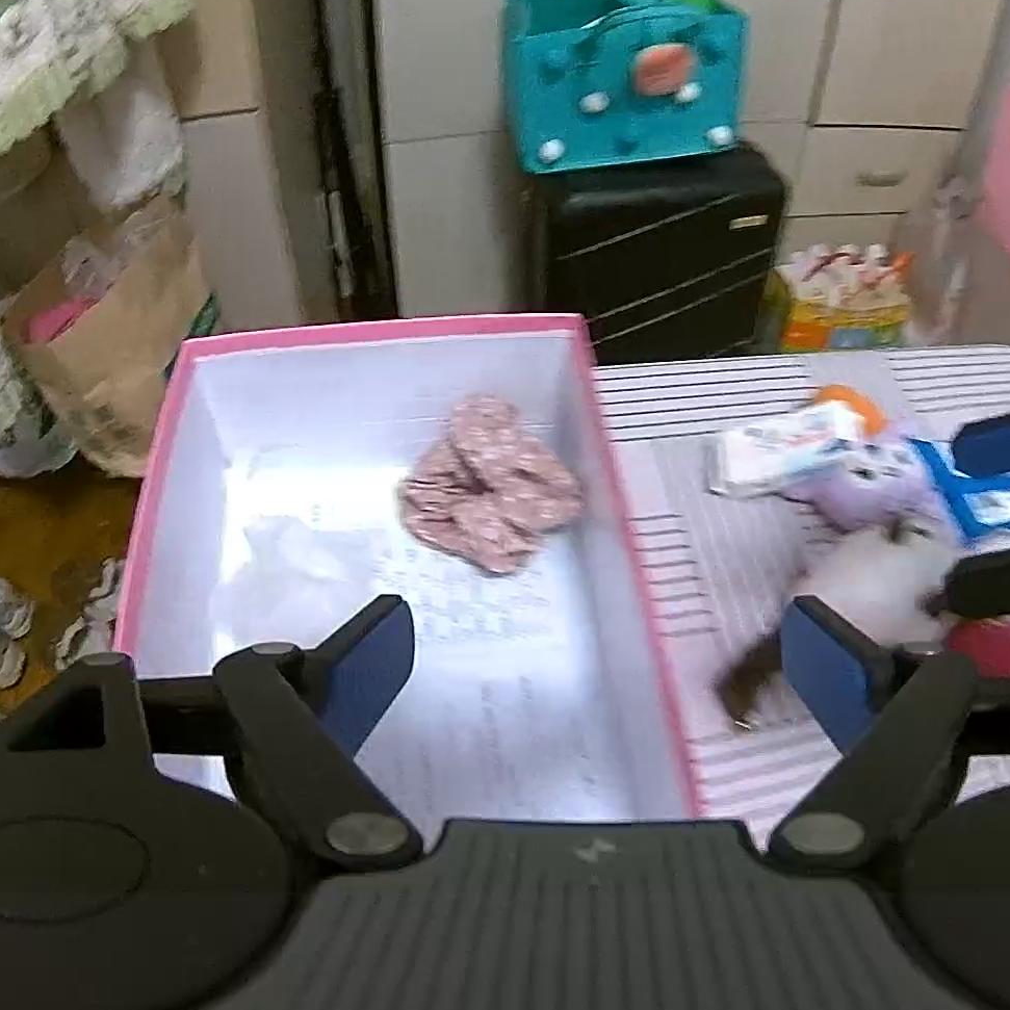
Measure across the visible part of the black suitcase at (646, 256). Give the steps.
True size: about 34.8 cm
Edges: (529, 265), (775, 247)
Size in the image = sqrt((775 - 529)^2 + (265 - 247)^2) = 247 px
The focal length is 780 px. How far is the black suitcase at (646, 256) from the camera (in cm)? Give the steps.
Depth = focal length * true size / size in the image = 780 * 34.8 / 247 = 109.9 cm
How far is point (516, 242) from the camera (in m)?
1.213
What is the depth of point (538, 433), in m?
0.422
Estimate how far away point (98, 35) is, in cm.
69.4
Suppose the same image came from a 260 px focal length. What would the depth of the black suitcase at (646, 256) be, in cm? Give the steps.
Depth = focal length * true size / size in the image = 260 * 34.8 / 247 = 36.6 cm
